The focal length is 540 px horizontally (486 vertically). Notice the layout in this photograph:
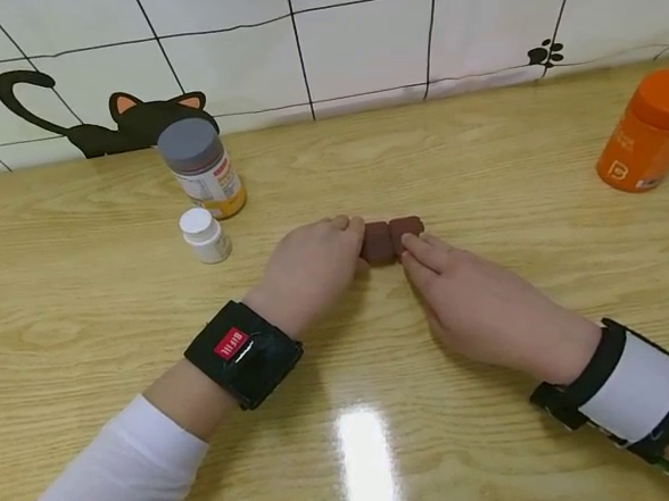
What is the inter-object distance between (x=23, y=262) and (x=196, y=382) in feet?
0.960

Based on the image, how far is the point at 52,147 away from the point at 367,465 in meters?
0.475

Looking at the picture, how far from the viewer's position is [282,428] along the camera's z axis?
41.4cm

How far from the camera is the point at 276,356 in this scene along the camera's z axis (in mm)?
356

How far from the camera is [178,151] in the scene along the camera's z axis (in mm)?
437

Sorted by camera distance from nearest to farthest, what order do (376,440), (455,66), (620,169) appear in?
(376,440), (620,169), (455,66)

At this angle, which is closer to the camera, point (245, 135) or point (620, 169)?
point (620, 169)

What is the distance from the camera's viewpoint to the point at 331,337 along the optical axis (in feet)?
1.463

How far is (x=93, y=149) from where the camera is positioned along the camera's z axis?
1.887 ft

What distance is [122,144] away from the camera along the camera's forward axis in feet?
1.876

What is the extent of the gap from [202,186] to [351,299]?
169 mm

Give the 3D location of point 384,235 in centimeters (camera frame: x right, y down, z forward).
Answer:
(4.2, -1.5, 46.9)

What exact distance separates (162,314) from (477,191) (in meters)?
0.310

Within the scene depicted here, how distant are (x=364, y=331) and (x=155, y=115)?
319 millimetres

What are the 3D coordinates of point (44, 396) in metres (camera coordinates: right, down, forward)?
(-0.243, 0.135, 0.447)

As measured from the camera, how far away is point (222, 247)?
48.8 centimetres

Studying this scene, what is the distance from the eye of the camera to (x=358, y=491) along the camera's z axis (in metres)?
0.388

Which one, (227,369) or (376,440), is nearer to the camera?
(227,369)

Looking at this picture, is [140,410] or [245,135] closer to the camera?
[140,410]

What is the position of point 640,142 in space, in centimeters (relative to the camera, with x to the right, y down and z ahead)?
(23.6, -9.4, 43.4)

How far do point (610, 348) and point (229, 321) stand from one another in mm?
229

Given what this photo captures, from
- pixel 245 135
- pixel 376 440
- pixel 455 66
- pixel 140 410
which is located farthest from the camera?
pixel 245 135

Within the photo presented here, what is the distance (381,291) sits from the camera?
0.463 m
